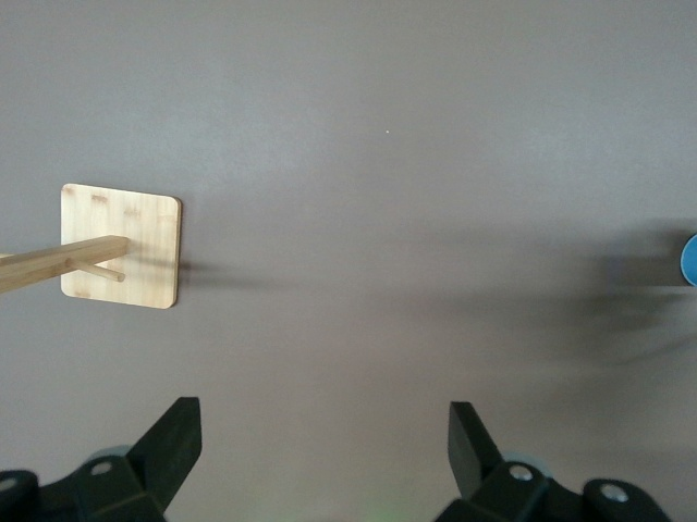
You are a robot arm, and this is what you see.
Prompt: Any idea how far the surface at (319, 188) is from the surface at (39, 433)?
Response: ~22.6 in

Prompt: Please report the distance between the lens and the surface at (538, 386).
Response: ~24.8 in

Prompt: Now find how far the surface at (296, 483) is from the surface at (524, 498).
Response: ~25.4 in

